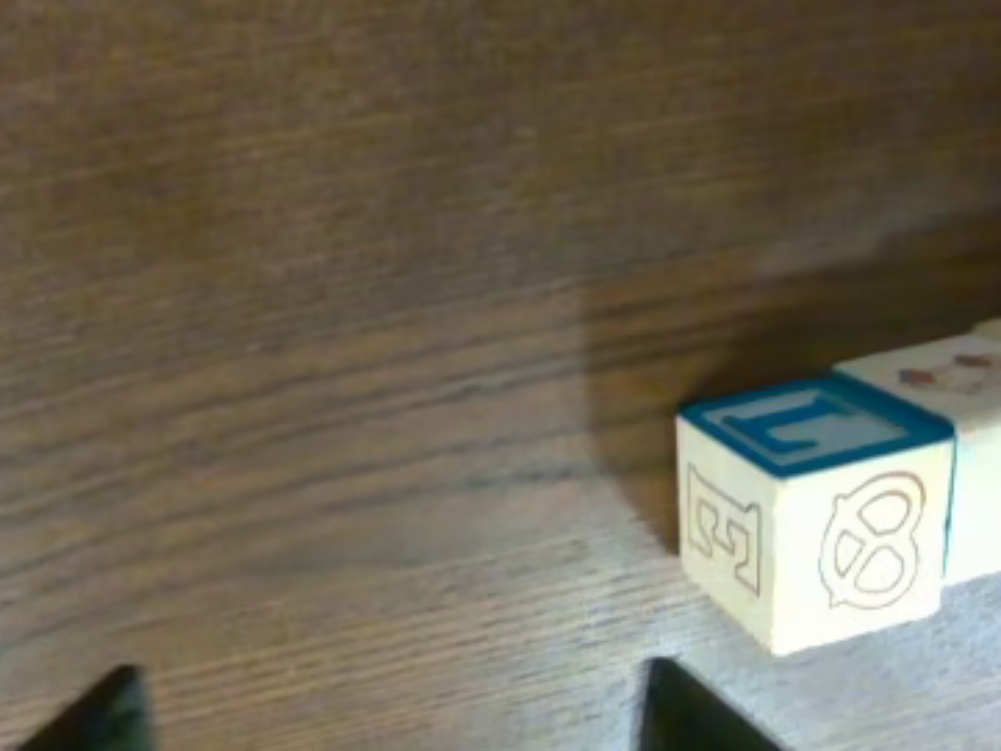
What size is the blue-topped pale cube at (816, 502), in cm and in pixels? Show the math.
True span: about 4.3 cm
Opposite edges: (813, 381), (820, 644)
Apparent span = sqrt((820 - 813)^2 + (644 - 381)^2) = 263 px
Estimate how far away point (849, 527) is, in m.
0.13
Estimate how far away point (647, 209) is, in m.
0.14
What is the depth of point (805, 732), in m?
0.19
